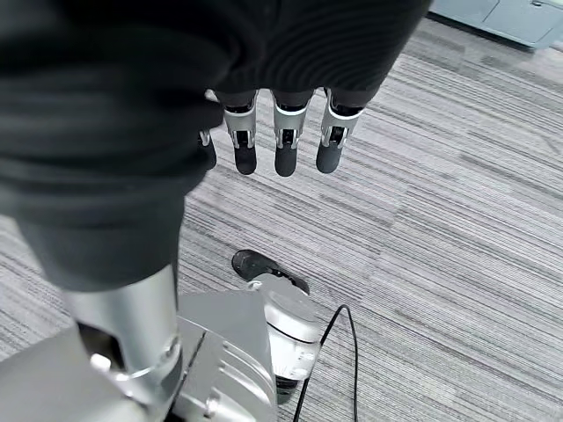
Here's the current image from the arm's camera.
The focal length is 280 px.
camera-to-point (293, 221) distance (inches): 25.0
point (515, 140) z distance from camera (inches): 25.4
est. distance point (515, 140) to point (394, 136) (inches): 11.1
closest between point (276, 322) and point (400, 242): point (276, 322)
depth at point (454, 354) (inches): 22.4
lens-to-point (298, 318) distance (inches): 12.3
distance from camera to point (394, 136) (inches): 26.1
